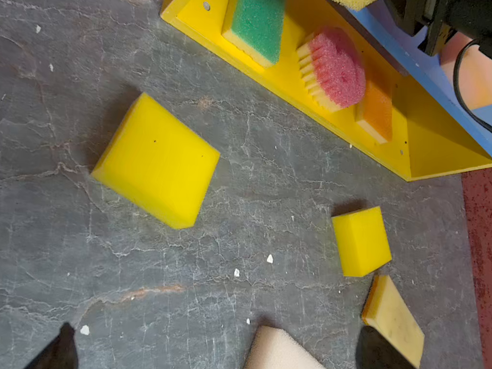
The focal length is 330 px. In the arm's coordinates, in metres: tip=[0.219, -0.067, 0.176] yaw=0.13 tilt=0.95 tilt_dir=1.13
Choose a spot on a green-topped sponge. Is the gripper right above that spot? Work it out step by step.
Green-topped sponge: pixel (258, 6)
Going straight down, the gripper lands at: (61, 301)
Gap right in the picture ≈ 0.166 m
Gap up in the picture ≈ 0.286 m
Picture right, in the arm's axes = (cos(yaw), sin(yaw)) = (cos(0.13), sin(0.13)) = (0.992, 0.130)
Picture up, in the arm's axes = (-sin(yaw), cos(yaw)) = (-0.130, 0.992)
Move = gap right * picture right + gap up * picture up = 0.166 * (0.992, 0.130) + 0.286 * (-0.130, 0.992) = (0.127, 0.305) m
Goal = tip + move = (0.219, -0.067) + (0.127, 0.305) = (0.346, 0.238) m
Length of the move = sqrt(0.127^2 + 0.305^2) = 0.330 m
Lined up (within 0.02 m)? 0.330 >= 0.02, so no
